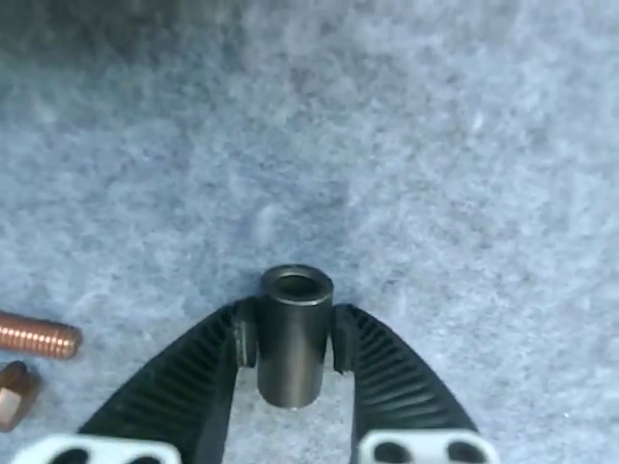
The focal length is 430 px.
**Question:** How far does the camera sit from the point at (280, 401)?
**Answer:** 12 centimeters.

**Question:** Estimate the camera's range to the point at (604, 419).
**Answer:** 14 centimeters.

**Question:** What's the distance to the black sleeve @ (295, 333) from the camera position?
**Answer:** 11 centimeters.

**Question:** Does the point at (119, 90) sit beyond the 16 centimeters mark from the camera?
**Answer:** No.

